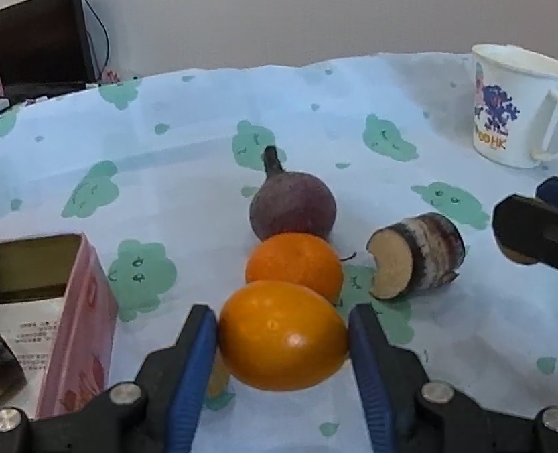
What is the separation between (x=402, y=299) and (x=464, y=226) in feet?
0.271

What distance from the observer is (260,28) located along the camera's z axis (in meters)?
1.286

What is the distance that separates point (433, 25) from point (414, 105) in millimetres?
912

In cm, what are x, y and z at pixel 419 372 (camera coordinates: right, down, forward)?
(3.2, 3.4, 8.7)

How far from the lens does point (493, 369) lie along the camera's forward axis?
0.166 m

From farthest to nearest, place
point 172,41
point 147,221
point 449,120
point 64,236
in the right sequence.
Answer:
point 172,41, point 449,120, point 147,221, point 64,236

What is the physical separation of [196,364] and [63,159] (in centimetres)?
30.1

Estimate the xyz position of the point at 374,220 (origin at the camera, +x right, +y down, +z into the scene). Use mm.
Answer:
(63, -4, 266)

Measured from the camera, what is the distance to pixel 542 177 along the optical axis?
1.016 ft

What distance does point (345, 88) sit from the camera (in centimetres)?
37.6

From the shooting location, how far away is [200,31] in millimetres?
1368

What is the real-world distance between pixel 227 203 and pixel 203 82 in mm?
139

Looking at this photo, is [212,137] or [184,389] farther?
[212,137]

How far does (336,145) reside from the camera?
1.186ft

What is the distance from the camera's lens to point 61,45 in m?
1.468

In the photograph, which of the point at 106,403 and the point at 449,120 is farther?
the point at 449,120

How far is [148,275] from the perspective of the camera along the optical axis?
23.2cm

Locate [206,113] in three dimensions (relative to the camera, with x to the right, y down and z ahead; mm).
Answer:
(-66, -101, 356)

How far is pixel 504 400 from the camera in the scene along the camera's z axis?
0.151 meters

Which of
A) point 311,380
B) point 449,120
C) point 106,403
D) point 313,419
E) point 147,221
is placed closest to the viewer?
point 106,403

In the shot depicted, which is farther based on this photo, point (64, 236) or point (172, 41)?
point (172, 41)

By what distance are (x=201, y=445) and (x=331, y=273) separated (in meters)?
0.098

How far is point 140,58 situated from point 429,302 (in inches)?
64.55
